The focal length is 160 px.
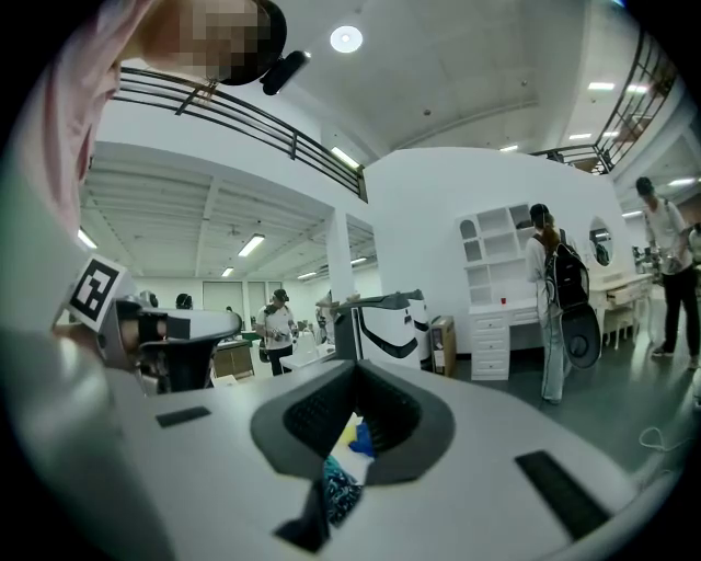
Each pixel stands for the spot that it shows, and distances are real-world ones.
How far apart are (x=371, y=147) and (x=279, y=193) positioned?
3701 mm

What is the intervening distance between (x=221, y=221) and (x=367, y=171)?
9.259 feet

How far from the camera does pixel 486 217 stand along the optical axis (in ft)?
5.363

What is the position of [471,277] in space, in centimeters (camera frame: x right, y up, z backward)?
(137.6, 0.5, -174.1)

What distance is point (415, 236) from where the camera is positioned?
92.73 inches

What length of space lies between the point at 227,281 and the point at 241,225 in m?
3.648

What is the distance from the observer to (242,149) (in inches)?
48.13

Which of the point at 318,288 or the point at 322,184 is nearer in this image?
the point at 322,184

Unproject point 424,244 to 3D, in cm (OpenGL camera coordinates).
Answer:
(98.6, 48.3, -226.5)

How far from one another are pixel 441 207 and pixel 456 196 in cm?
25.5

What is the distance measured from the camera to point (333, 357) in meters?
1.748

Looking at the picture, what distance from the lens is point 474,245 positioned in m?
1.718

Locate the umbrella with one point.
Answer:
(341, 489)

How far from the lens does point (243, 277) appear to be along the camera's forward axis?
201.22 inches

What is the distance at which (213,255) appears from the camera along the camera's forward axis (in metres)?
3.237

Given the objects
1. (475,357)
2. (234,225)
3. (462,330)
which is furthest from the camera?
(234,225)

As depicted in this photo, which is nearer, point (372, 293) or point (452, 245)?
point (452, 245)

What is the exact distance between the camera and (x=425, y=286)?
2.251 meters
